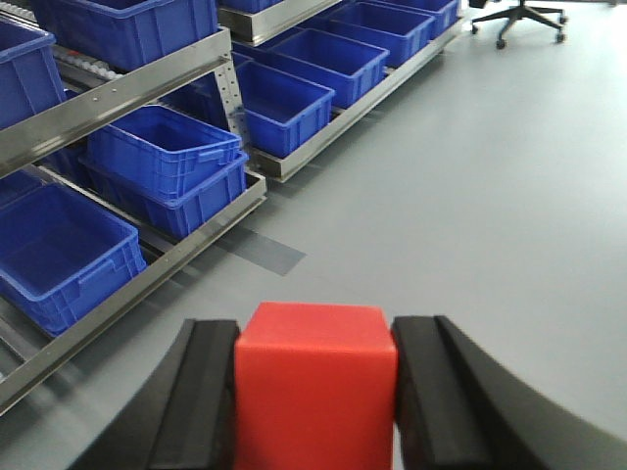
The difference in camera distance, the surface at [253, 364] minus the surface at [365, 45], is -84.2 inches.
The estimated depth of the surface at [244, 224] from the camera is 74.5 inches.
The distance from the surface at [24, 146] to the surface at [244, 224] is 36.1 inches.
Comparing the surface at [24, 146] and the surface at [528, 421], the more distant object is the surface at [24, 146].
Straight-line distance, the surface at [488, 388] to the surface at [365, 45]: 91.2 inches.
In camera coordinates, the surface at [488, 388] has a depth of 3.2 inches.
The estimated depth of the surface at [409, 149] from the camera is 85.1 inches.
